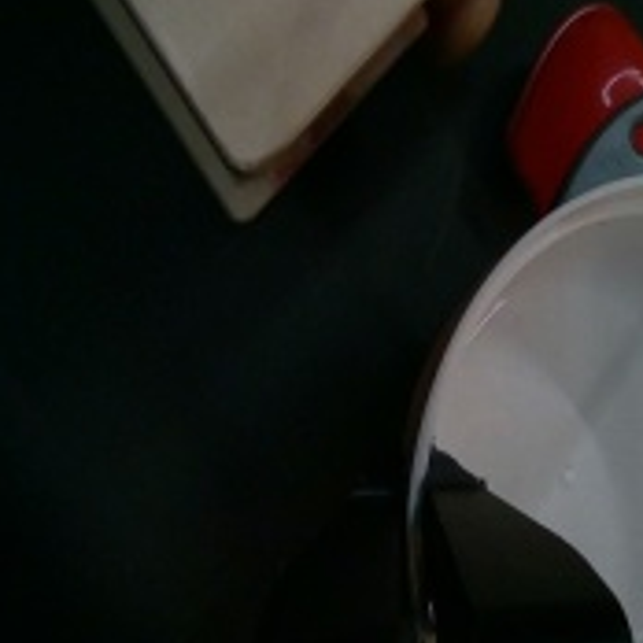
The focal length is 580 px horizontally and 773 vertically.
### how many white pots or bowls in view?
one

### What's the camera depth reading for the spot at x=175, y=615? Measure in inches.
Roughly 7.8 inches

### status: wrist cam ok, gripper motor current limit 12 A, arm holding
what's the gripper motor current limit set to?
12 A

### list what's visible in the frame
A white pot or bowl, a glossy red and grey object, light wooden boards and black gripper fingers on a dark surface.

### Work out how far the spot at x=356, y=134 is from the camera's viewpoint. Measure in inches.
Roughly 7.8 inches

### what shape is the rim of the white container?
round, partly cut off

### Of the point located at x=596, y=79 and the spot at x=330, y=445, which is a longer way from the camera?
The spot at x=330, y=445

